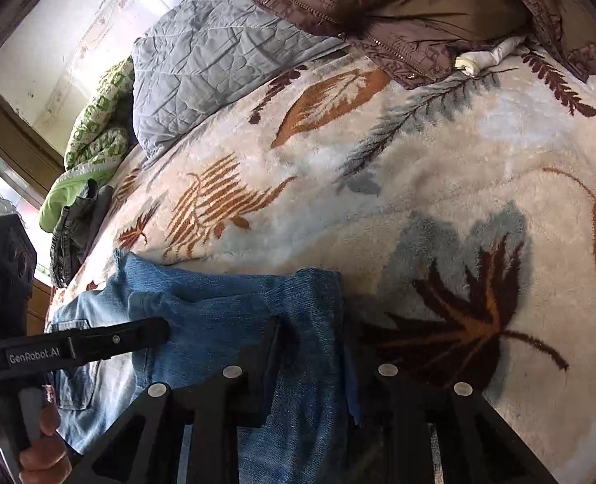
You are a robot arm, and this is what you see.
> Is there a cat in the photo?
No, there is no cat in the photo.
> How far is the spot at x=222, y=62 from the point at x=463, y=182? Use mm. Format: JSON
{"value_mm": 375}
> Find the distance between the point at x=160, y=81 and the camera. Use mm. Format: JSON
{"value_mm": 352}
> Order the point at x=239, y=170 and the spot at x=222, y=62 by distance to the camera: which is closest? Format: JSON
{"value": "point at x=239, y=170"}
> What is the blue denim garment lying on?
The blue denim garment is lying on a blanket with a leaf pattern.
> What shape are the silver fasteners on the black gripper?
The silver fasteners on the gripper are round.
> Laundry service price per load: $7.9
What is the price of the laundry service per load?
The laundry service costs $7.9 per load.
